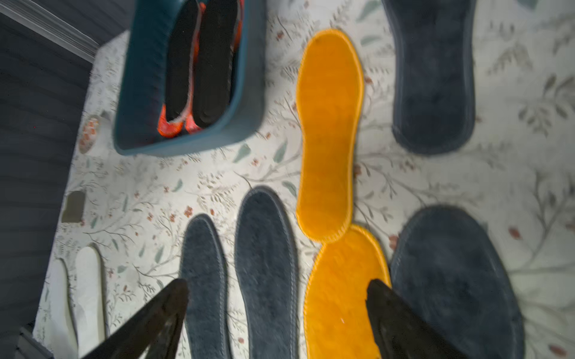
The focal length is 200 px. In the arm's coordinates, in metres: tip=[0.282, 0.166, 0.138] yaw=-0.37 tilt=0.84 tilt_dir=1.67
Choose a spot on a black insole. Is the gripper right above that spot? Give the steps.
Black insole: pixel (212, 80)
Where the gripper would land: (333, 261)
Gap right in the image ≈ -0.157 m
Gap up in the image ≈ 0.230 m
Image right, in the arm's axes = (cos(yaw), sin(yaw)) = (cos(-0.37), sin(-0.37)) = (0.932, -0.362)
Image up, in the arm's axes = (-sin(yaw), cos(yaw)) = (0.362, 0.932)
Move = gap right · image right + gap up · image up = -0.157 · (0.932, -0.362) + 0.230 · (0.362, 0.932) = (-0.063, 0.271) m
Target = tip + move = (0.282, 0.166) + (-0.063, 0.271) = (0.219, 0.437) m
Distance to move = √((-0.063)² + 0.271²) = 0.278 m
Lined up (within 0.02 m)? 0.278 ≥ 0.02, so no
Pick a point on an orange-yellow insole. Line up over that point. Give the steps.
Orange-yellow insole: pixel (330, 80)
Where the gripper would land: (333, 261)
Gap right in the image ≈ 0.009 m
Gap up in the image ≈ 0.190 m
Image right, in the arm's axes = (cos(yaw), sin(yaw)) = (cos(-0.37), sin(-0.37)) = (0.932, -0.362)
Image up, in the arm's axes = (-sin(yaw), cos(yaw)) = (0.362, 0.932)
Move = gap right · image right + gap up · image up = 0.009 · (0.932, -0.362) + 0.190 · (0.362, 0.932) = (0.077, 0.174) m
Target = tip + move = (0.282, 0.166) + (0.077, 0.174) = (0.359, 0.340) m
Distance to move = √(0.077² + 0.174²) = 0.190 m
Lined up before moving (within 0.02 m)? 0.190 ≥ 0.02, so no
